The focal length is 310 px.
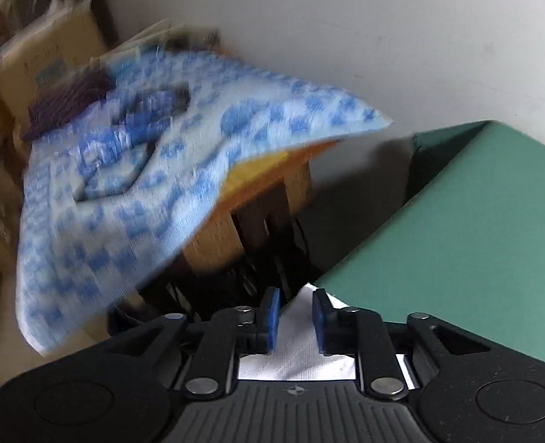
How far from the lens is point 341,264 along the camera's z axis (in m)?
0.215

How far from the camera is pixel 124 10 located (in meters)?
1.002

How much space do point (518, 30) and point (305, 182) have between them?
389 mm

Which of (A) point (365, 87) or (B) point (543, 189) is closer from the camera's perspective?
(B) point (543, 189)

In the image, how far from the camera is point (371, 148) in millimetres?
491

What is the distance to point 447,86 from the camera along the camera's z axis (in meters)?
0.321

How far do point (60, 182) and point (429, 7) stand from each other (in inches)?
22.32

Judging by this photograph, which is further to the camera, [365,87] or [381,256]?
[365,87]

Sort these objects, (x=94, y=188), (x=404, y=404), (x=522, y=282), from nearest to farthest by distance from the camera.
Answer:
1. (x=404, y=404)
2. (x=522, y=282)
3. (x=94, y=188)

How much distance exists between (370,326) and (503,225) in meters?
0.195

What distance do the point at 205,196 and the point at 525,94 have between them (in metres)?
0.358

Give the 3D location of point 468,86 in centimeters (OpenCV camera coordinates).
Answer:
(23.1, -16.2, 29.7)

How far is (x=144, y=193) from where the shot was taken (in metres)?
0.327

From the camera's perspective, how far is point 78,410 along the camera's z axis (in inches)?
1.75

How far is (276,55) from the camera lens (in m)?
0.542

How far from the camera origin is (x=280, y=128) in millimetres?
337

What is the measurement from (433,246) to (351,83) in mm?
336

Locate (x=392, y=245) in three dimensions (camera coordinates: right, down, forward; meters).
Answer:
(0.086, 0.017, 0.215)

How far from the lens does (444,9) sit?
0.256 metres

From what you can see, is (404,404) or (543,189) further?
(543,189)

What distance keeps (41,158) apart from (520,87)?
0.793 meters

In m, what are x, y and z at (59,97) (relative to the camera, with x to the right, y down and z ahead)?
(-0.503, -0.282, 0.565)

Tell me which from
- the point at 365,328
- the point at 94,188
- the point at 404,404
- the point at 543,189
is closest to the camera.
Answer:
the point at 404,404
